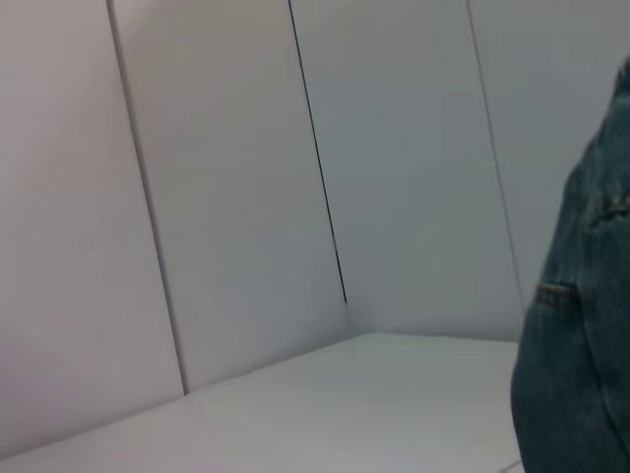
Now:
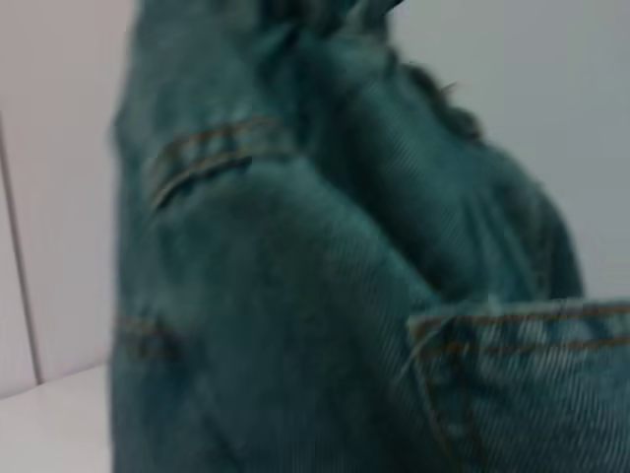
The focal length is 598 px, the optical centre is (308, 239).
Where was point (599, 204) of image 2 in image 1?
out of view
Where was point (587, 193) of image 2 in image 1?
out of view
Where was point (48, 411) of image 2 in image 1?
[200, 418]
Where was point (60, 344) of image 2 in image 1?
[202, 357]
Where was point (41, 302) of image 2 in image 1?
[184, 318]
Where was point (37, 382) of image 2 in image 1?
[184, 393]
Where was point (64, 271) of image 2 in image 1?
[202, 290]
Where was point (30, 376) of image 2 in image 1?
[177, 388]
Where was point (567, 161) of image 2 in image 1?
out of view
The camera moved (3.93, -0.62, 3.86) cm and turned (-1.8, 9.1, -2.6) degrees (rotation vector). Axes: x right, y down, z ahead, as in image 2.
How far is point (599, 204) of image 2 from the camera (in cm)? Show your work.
In image 1: out of view, so can't triangulate
Estimated depth: about 71.1 cm
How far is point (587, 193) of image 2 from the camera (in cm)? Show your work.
In image 1: out of view, so can't triangulate
Estimated depth: about 71.9 cm
